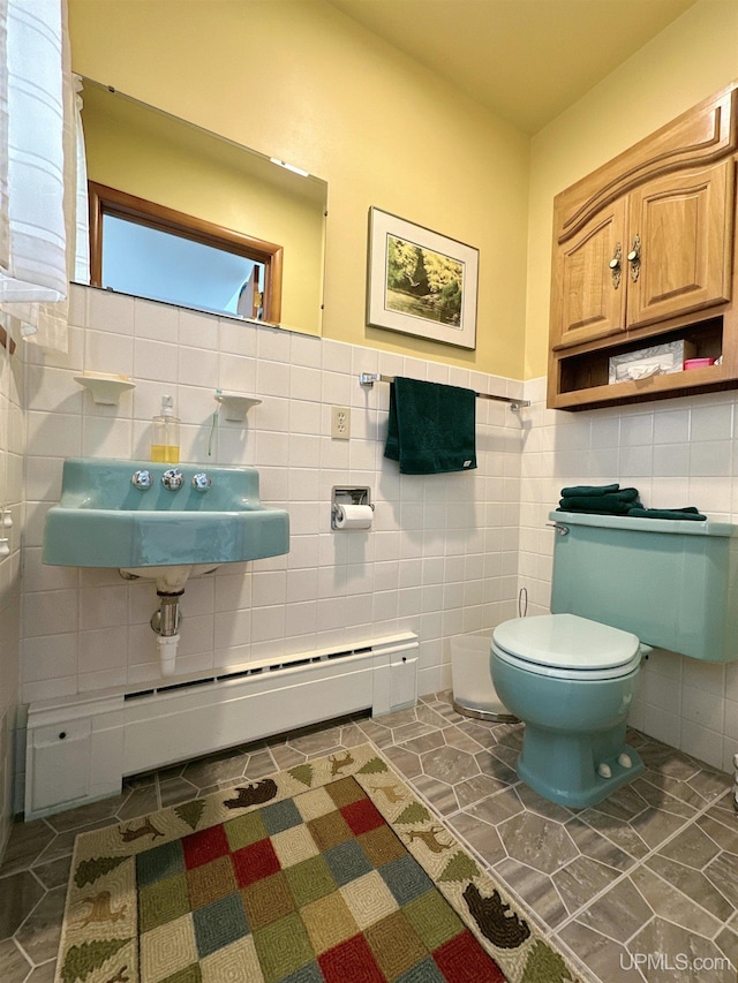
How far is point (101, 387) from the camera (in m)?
1.106
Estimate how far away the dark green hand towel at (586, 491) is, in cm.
150.9
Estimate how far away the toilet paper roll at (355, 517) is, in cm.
147.5
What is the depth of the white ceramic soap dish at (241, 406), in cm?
129.5
